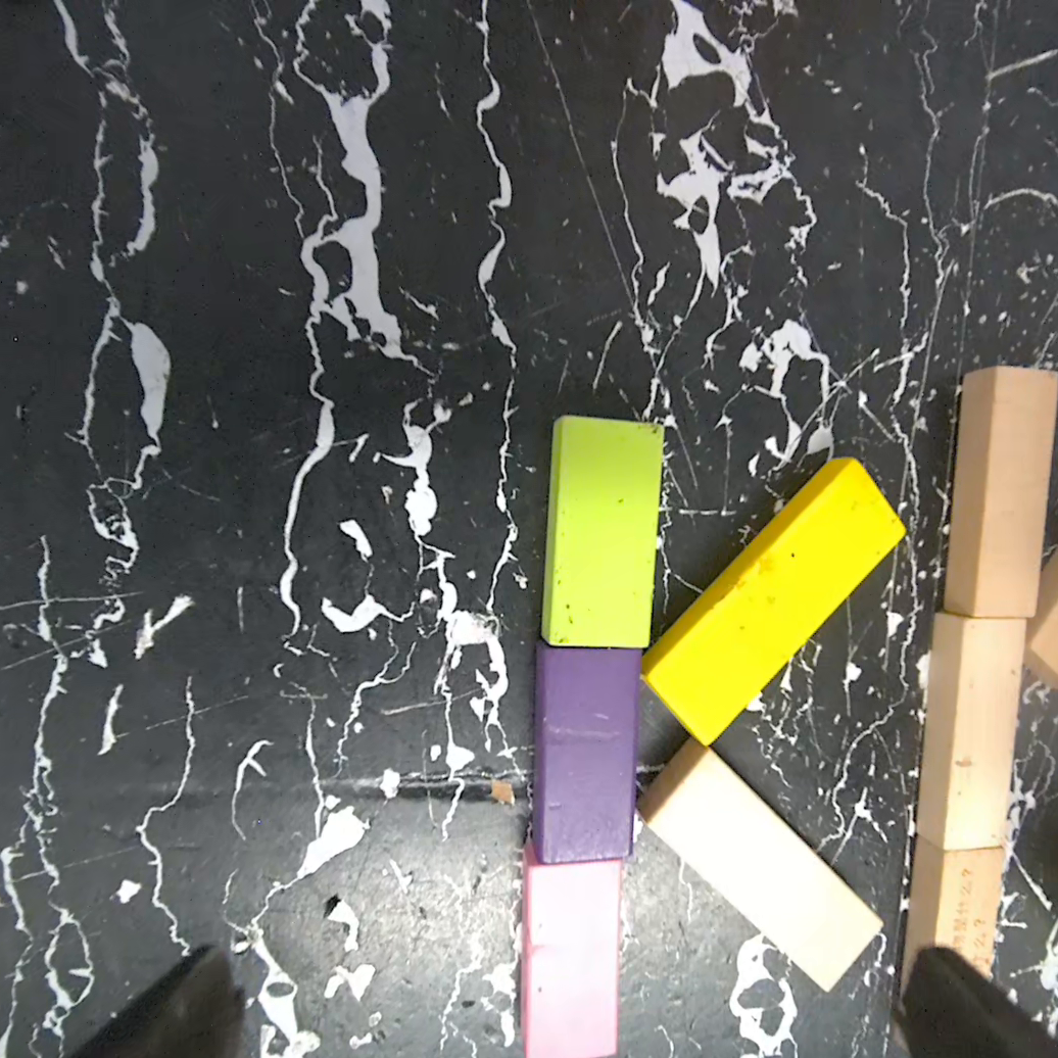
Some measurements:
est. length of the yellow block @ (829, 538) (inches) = 3.6
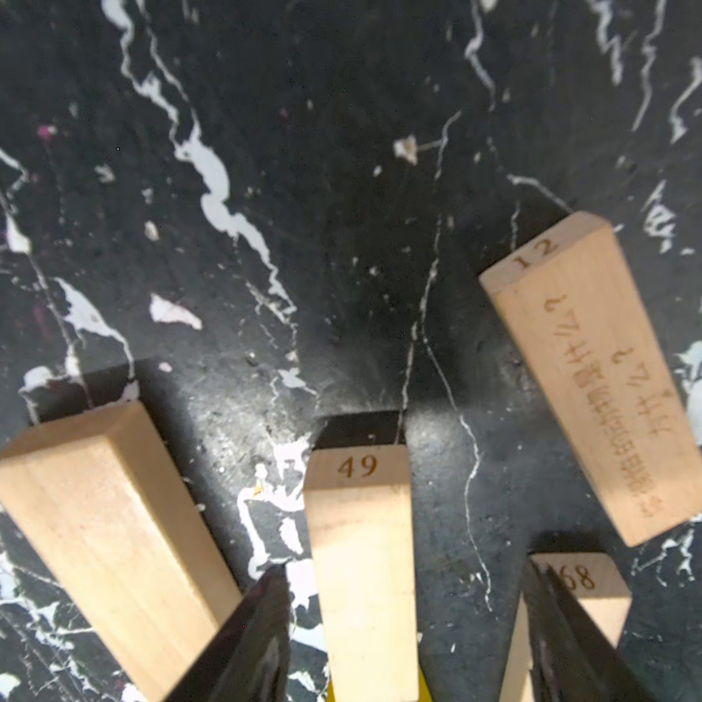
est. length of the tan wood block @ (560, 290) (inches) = 3.0
